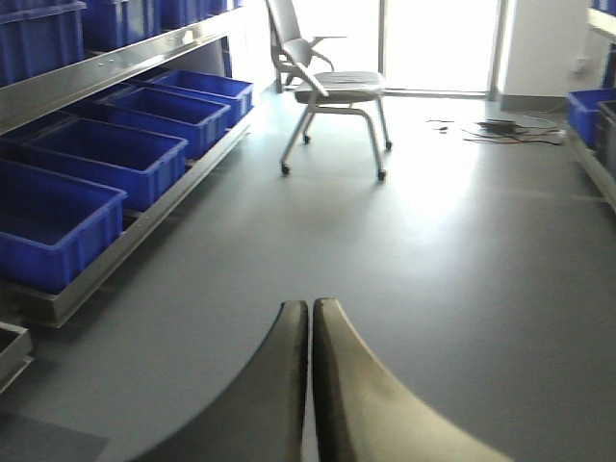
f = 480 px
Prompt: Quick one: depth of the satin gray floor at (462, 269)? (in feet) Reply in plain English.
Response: 5.7 feet.

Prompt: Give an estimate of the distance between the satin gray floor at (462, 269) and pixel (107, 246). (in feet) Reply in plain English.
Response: About 4.0 feet, straight-line.

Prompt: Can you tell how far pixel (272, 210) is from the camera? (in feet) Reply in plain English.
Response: It's about 7.3 feet away.

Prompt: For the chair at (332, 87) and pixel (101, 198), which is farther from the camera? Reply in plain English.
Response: The chair at (332, 87) is the farther one.

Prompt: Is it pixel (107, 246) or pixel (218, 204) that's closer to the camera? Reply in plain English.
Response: Should be pixel (107, 246).

